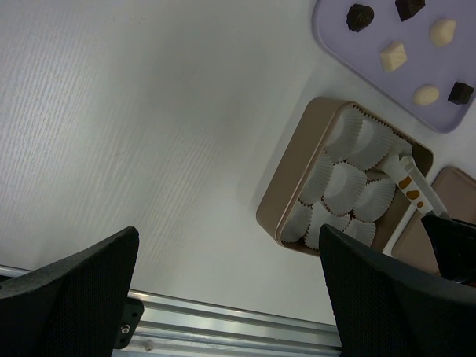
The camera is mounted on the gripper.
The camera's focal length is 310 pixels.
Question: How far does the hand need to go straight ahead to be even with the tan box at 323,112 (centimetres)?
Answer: Approx. 20.9 centimetres.

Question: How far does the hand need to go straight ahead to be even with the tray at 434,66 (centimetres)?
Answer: Approx. 32.0 centimetres.

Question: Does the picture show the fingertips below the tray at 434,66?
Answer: Yep.

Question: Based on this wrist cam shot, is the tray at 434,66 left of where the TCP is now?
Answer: Nope.

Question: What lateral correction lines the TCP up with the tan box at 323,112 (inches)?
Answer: Looks like 4.3 inches to the right.

